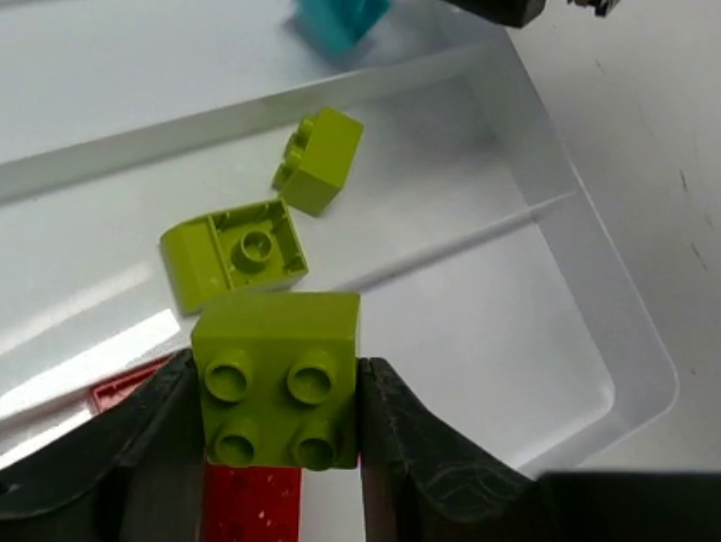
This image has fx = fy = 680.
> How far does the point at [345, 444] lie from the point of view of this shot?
approximately 0.136 m
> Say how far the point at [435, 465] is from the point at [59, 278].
approximately 0.200 m
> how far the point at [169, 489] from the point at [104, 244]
approximately 0.173 m
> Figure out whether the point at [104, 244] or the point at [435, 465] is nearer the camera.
the point at [435, 465]
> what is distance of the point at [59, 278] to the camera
approximately 0.243 m
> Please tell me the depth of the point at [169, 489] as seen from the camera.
approximately 0.100 m
